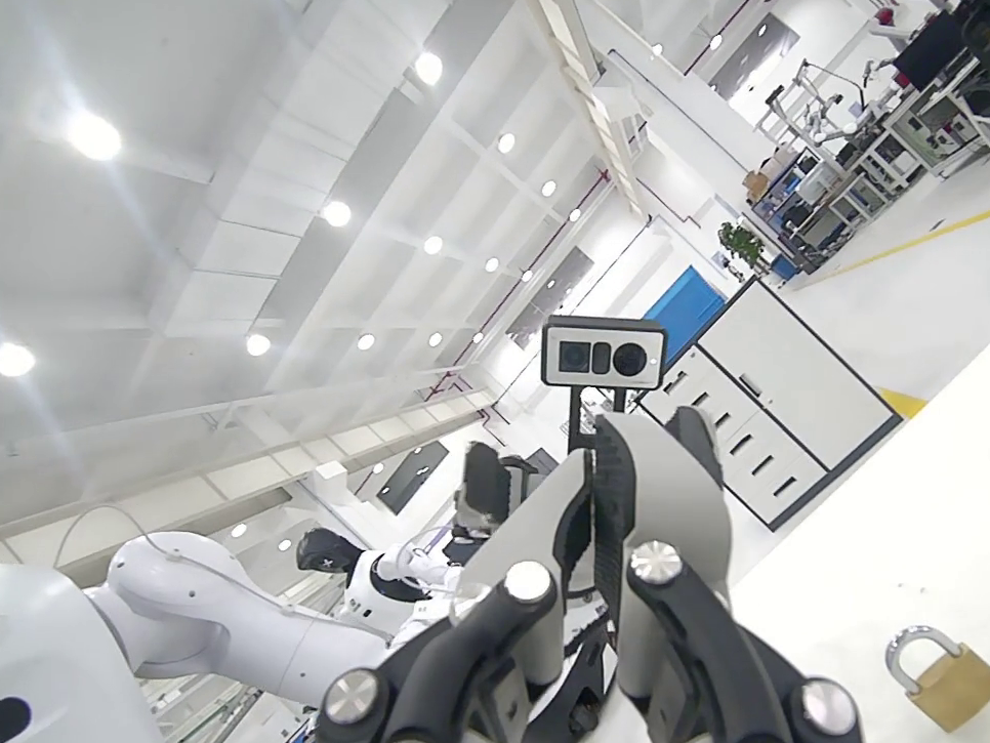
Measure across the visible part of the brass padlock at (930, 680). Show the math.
True size ≈ 4.3 cm
Endpoints: (911, 700), (966, 645)
Apparent size = √((966 − 911)² + (700 − 645)²) = 78 px
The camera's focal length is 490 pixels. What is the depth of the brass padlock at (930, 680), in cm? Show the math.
Distance = focal length × true size ÷ apparent size = 490 × 4.3 ÷ 78 = 27.0 cm
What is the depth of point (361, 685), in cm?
7.1
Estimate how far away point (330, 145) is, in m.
3.34
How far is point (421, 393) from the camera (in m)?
6.81
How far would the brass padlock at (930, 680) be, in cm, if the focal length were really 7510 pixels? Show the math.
Distance = focal length × true size ÷ apparent size = 7510 × 4.3 ÷ 78 = 414.0 cm
